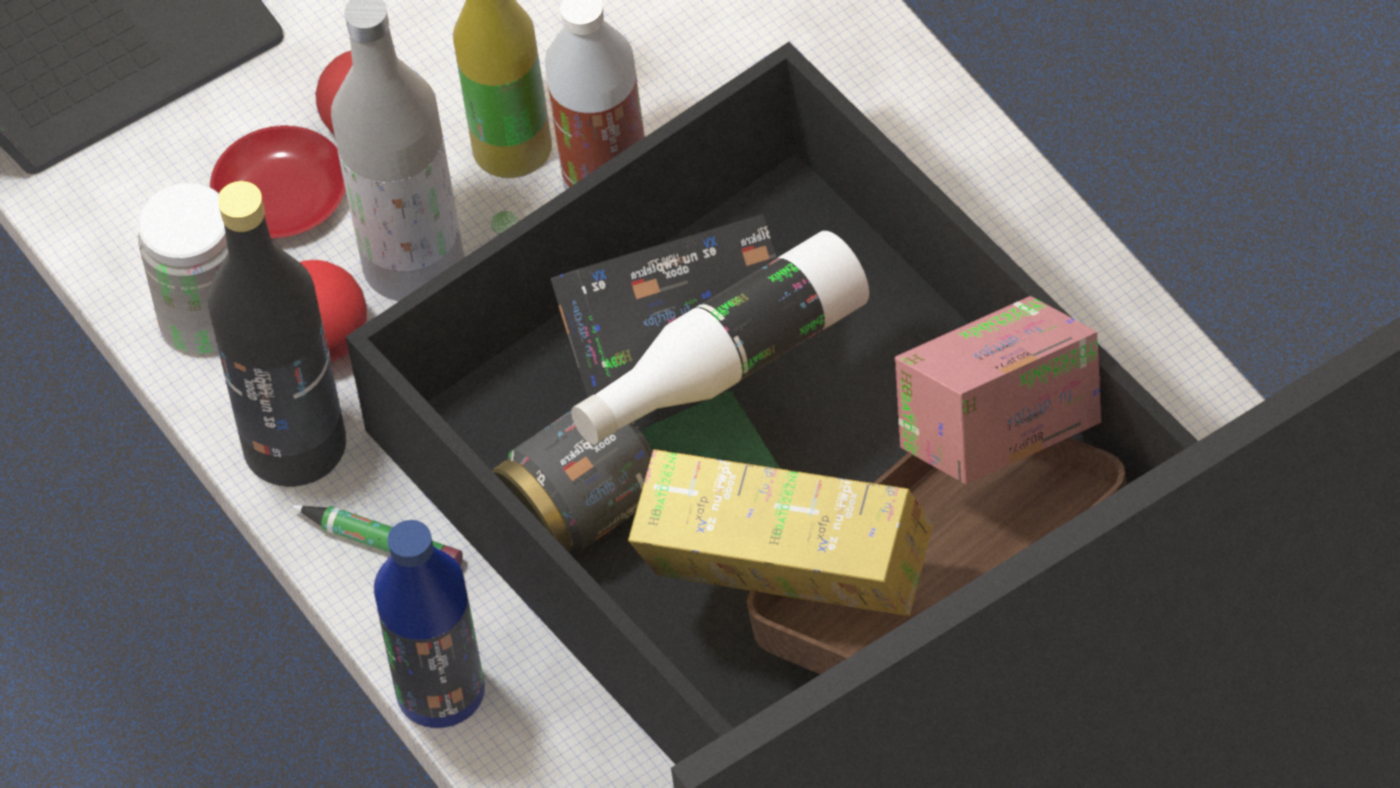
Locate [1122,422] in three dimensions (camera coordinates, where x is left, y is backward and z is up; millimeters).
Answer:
(-297, -4586, -20)

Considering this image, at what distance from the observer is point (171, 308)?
4.719 metres

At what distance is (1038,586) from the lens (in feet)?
13.108

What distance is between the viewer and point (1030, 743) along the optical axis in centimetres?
413.5

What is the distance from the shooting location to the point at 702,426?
4660 mm

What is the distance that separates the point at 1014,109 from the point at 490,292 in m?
1.333

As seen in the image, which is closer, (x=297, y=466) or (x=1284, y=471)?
(x=1284, y=471)

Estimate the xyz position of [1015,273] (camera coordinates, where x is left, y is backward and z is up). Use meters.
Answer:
(-0.223, -4.608, 0.085)

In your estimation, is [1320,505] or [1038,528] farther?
[1038,528]

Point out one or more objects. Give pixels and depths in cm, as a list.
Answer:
- bottle [393, 161]: 463.6 cm
- box [998, 389]: 450.3 cm

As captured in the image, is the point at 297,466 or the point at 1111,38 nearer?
the point at 297,466

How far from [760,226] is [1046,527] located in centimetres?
30.7

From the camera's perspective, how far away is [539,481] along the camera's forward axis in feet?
15.035

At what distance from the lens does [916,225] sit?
15.430ft

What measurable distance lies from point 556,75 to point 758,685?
0.474 meters

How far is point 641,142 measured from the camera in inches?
184.90

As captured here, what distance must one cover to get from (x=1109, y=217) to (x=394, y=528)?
1552 millimetres

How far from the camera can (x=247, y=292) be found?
452.2cm
